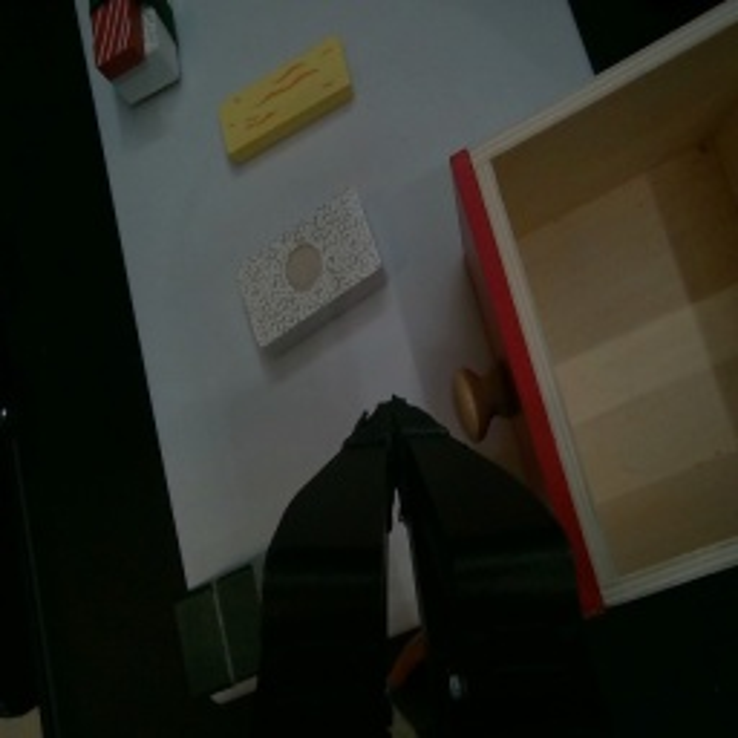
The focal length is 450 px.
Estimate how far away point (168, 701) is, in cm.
23.5
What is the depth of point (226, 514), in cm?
24.0
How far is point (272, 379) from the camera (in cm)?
24.4
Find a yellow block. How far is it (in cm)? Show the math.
Position in the image: (312, 82)
Opposite edges: (225, 136), (344, 65)
Apparent size = sqrt((344 - 225)**2 + (136 - 65)**2) = 139 px
Real size ~ 7.4 cm
Distance = focal length * real size / apparent size = 450 * 7.4 / 139 = 24.0 cm
